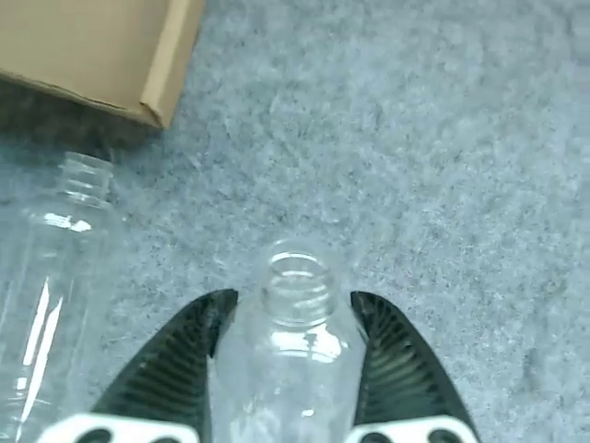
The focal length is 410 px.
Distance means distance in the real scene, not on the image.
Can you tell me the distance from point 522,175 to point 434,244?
61mm

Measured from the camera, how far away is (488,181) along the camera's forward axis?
219 mm

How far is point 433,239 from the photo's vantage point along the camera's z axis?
213 mm

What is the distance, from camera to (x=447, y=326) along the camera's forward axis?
8.50 inches

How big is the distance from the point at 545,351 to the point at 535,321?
0.058 ft

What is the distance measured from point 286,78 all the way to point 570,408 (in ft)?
0.77

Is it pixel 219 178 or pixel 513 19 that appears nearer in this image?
pixel 219 178

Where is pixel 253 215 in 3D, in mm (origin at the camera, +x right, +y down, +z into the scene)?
(-25, -3, 197)

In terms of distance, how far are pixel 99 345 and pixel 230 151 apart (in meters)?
0.10

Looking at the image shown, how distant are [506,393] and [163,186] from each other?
205 millimetres

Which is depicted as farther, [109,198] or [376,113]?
[376,113]

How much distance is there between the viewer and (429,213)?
0.21 metres

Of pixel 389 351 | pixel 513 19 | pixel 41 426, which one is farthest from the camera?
pixel 513 19

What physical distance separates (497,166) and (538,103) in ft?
0.14

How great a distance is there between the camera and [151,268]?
0.619ft

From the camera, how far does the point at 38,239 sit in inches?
7.13

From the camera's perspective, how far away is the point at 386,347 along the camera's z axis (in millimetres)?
98

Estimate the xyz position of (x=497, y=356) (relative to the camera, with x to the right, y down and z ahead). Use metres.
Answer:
(0.102, 0.072, 0.221)

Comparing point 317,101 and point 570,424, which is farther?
point 570,424

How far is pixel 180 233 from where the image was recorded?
19.1 centimetres

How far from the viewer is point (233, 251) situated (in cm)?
19.5

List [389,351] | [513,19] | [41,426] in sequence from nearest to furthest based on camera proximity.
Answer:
[389,351], [41,426], [513,19]

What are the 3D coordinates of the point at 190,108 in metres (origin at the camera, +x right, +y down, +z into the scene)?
(-0.053, -0.052, 0.190)
